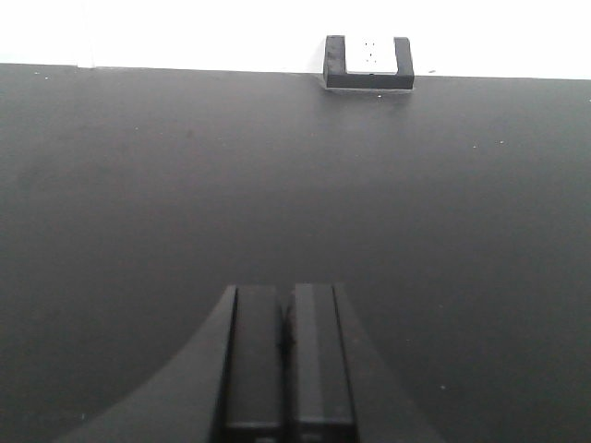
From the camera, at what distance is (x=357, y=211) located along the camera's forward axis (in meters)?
0.44

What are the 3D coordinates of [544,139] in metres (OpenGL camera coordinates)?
(0.343, 0.081, -0.601)

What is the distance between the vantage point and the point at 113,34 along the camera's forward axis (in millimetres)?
804

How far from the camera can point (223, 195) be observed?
458mm

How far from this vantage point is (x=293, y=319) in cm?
10.0

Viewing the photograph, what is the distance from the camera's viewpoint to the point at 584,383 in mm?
277

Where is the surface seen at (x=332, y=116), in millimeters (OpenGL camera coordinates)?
(72, 122, -656)

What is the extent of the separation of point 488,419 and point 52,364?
0.26 meters

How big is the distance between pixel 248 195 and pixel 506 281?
0.24m

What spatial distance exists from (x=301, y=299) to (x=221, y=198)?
1.160 feet

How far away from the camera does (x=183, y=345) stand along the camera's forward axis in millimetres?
294

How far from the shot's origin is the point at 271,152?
0.55m

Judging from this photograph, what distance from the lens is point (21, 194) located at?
0.45 m

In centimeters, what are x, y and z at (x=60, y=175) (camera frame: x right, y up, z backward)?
(-23.3, 2.7, -48.2)

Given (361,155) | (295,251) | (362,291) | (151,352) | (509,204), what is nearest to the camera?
(151,352)

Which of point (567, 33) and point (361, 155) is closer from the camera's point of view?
point (361, 155)

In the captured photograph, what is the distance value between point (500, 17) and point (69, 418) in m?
0.85

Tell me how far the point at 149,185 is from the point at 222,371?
41.0 centimetres

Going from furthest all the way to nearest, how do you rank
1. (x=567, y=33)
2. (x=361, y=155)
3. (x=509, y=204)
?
1. (x=567, y=33)
2. (x=361, y=155)
3. (x=509, y=204)

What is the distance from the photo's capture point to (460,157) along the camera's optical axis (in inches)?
21.60

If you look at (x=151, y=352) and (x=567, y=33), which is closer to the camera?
(x=151, y=352)

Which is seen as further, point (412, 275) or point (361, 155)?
point (361, 155)
